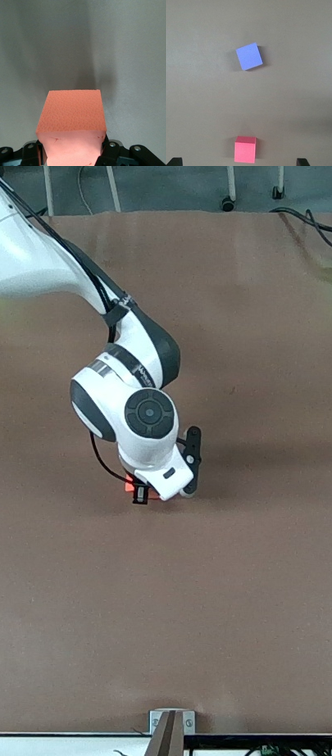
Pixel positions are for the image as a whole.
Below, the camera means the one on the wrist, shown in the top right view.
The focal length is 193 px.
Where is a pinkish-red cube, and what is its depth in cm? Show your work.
Pixel: (245, 150)
Edges: (244, 162), (246, 136)
Span in the image = sqrt((246 - 244)**2 + (162 - 136)**2) = 26 px
Real span ~ 8.0 cm
Distance = focal length * real span / span in the image = 193 * 8.0 / 26 = 59.4 cm
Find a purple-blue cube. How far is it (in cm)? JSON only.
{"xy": [249, 56], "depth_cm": 53.9}
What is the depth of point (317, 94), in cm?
59.9
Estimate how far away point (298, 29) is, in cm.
57.8
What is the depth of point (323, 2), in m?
0.56
